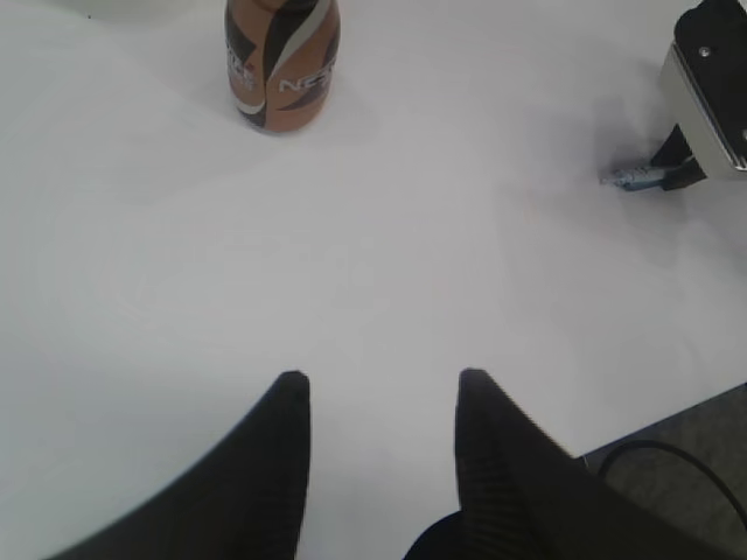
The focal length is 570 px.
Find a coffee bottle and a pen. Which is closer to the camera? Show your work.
Coffee bottle: at (281, 60), depth ~ 27.5 cm
Pen: at (635, 176), depth ~ 38.5 cm
Comparison: 27.5 < 38.5
Closer to the camera: coffee bottle
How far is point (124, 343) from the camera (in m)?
0.31
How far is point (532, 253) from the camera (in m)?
0.37
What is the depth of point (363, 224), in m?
0.35
